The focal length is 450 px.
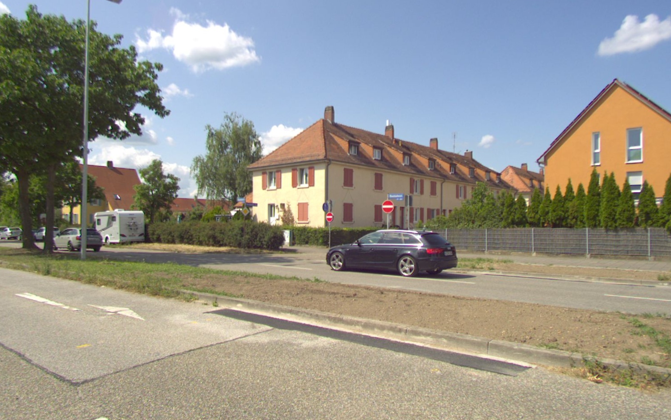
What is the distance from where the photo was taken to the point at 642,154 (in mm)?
30524

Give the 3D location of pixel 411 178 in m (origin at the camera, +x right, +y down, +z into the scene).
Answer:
(7.12, -2.85, 42.92)

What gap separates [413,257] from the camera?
43.8 feet

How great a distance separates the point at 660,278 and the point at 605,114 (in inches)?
894

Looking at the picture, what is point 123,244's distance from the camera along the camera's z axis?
34948 mm

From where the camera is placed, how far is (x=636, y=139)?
33981 mm

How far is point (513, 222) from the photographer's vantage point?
21811mm

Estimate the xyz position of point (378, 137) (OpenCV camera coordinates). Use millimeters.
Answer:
(4329, -7171, 46043)

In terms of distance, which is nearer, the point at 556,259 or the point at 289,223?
the point at 556,259

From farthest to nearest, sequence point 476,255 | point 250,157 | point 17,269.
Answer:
point 250,157, point 17,269, point 476,255

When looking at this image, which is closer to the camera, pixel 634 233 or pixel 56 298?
pixel 56 298

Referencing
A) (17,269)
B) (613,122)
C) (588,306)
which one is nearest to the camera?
(588,306)

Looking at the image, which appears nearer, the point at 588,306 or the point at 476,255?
the point at 588,306

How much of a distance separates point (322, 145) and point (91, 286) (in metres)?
26.1

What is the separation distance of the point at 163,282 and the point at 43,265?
25.1ft

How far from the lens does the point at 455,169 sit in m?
51.3

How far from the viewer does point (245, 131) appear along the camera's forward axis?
49.5 m

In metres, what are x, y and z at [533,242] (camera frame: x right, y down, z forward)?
(9.02, 1.47, 20.99)

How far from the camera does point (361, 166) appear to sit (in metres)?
36.5

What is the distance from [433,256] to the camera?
42.9 ft

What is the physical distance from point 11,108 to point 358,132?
29697 mm

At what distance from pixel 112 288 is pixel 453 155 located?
53.1 metres

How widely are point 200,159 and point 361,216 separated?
2080cm
